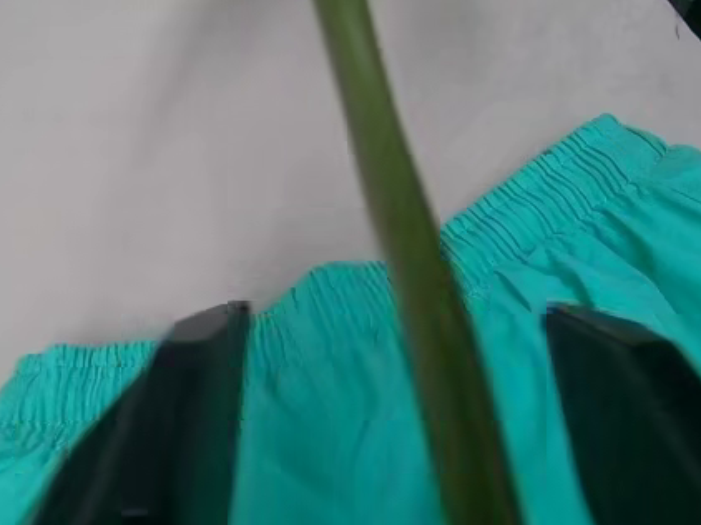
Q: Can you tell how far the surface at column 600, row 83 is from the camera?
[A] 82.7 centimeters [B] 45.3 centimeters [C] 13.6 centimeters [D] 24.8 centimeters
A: [D]
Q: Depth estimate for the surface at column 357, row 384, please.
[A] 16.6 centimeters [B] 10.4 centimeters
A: [A]
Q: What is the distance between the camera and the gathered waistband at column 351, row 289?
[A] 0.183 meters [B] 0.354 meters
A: [A]
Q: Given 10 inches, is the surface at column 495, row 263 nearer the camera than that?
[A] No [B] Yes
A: [B]
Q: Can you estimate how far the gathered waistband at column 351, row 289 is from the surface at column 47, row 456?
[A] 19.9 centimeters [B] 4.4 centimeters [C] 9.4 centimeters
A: [C]
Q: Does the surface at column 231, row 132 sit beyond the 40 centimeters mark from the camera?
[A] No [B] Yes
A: [A]
